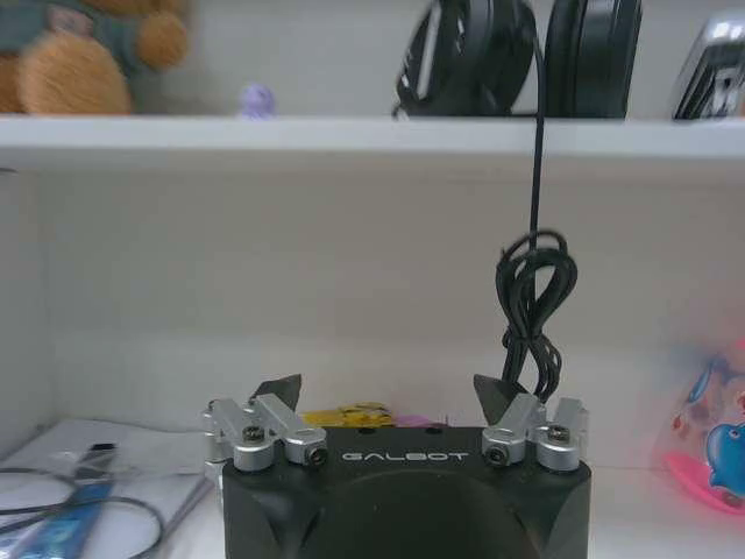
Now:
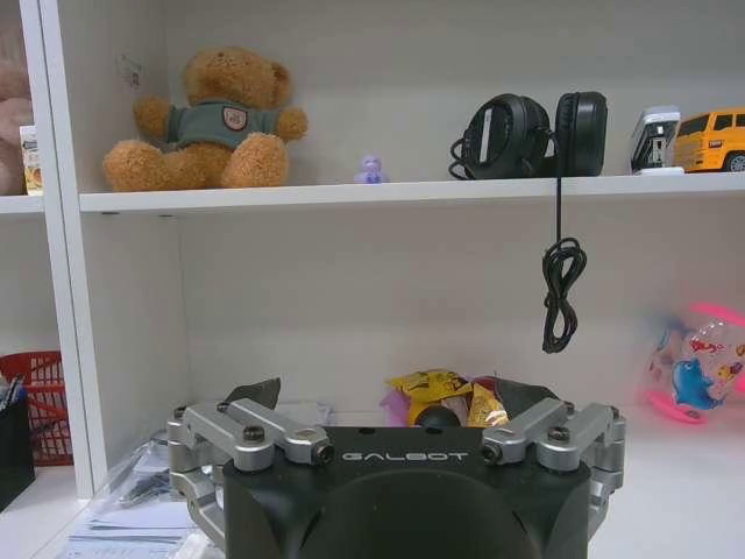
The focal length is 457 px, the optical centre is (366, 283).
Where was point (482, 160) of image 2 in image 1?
[422, 91]
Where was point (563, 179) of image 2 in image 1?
[550, 121]
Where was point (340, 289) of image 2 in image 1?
[250, 284]
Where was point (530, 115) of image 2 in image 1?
[499, 12]
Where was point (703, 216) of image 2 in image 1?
out of view
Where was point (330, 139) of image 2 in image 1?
[242, 75]
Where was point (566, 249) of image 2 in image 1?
[542, 252]
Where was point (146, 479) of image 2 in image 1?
out of view
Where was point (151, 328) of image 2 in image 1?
out of view
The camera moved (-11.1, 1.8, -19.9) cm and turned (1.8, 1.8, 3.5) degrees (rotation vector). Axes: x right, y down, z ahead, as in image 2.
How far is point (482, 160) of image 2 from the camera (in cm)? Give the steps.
In image 1: (422, 91)
Lens distortion: small
With the camera's turn undone = (422, 91) rotated by (-1.8, -1.8, -3.5) degrees = (396, 106)
Disparity in x = 396 - 482 = -86 px
Pixels from centre = 396 - 366 = 30 px
Depth = (focal length * move right - pixels from centre * move ahead) / disparity = (457 * (-11.1) - 30 * (-19.9)) / (-86) = (-5072.7 - (-597)) / (-86) = -4475.7 / (-86) = 52.0 cm
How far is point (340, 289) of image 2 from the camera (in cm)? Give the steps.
In image 1: (250, 284)
Lens distortion: small
With the camera's turn undone = (250, 284) rotated by (-1.8, -1.8, -3.5) degrees = (235, 306)
Disparity in x = 235 - 340 = -105 px
Pixels from centre = 235 - 366 = -131 px
Depth = (focal length * move right - pixels from centre * move ahead) / disparity = (457 * (-11.1) - (-131) * (-19.9)) / (-105) = (-5072.7 - 2606.9) / (-105) = -7679.6 / (-105) = 73.1 cm
